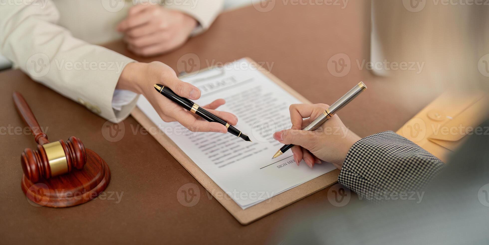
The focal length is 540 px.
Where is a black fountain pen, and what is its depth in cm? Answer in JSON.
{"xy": [197, 110], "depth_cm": 64.3}
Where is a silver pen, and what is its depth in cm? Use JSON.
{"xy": [328, 113], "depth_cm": 62.4}
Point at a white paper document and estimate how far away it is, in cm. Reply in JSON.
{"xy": [253, 122], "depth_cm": 71.9}
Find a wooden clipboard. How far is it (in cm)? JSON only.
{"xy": [214, 188], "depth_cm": 61.6}
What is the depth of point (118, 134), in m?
0.698
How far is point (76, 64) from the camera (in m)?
0.740
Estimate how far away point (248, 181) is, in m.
0.624
